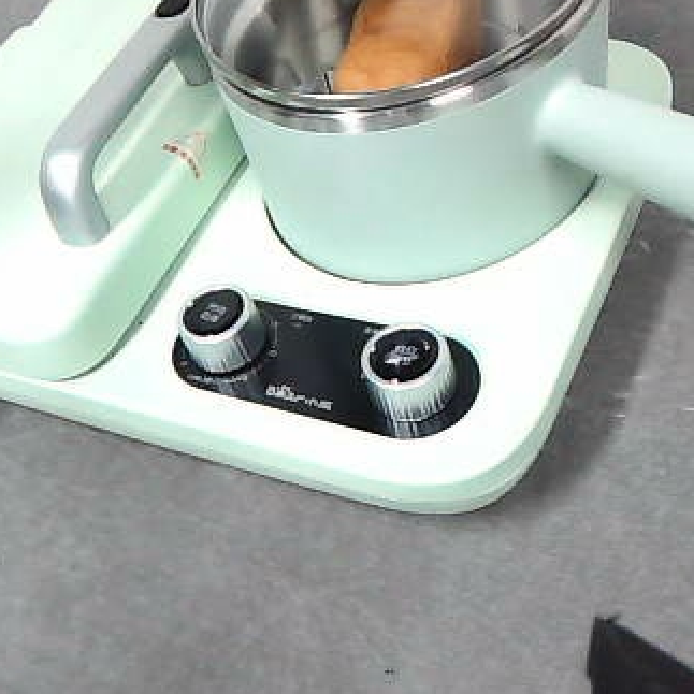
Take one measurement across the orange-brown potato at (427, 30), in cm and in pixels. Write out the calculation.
Physical size ≈ 5.0 cm
Opposite edges: (353, 30), (482, 30)
Size in the image = 482 - 353 = 129 px
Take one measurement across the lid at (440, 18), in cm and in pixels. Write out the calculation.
Physical size ≈ 15.2 cm
Opposite edges: (196, 18), (585, 18)
Size in the image = 585 - 196 = 389 px
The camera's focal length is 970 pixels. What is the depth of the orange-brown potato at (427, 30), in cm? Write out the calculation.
Depth = focal length * physical size / size in the image = 970 * 5.0 / 129 = 37.6 cm
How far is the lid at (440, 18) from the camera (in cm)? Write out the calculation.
Depth = focal length * physical size / size in the image = 970 * 15.2 / 389 = 37.9 cm
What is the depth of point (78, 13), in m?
0.543
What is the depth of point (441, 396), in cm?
35.9
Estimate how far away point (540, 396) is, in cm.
35.7
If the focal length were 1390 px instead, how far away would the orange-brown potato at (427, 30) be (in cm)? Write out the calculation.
Depth = focal length * physical size / size in the image = 1390 * 5.0 / 129 = 53.9 cm
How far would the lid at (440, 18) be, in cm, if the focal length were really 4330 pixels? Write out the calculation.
Depth = focal length * physical size / size in the image = 4330 * 15.2 / 389 = 169.2 cm
